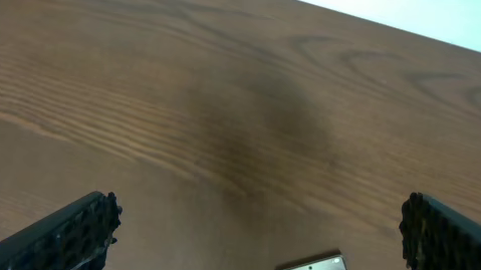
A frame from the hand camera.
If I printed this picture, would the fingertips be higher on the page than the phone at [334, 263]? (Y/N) Y
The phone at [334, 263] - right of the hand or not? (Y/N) Y
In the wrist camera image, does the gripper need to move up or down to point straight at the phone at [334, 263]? down
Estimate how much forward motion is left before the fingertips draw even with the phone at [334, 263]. 16.6 centimetres
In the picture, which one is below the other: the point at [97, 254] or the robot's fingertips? the point at [97, 254]
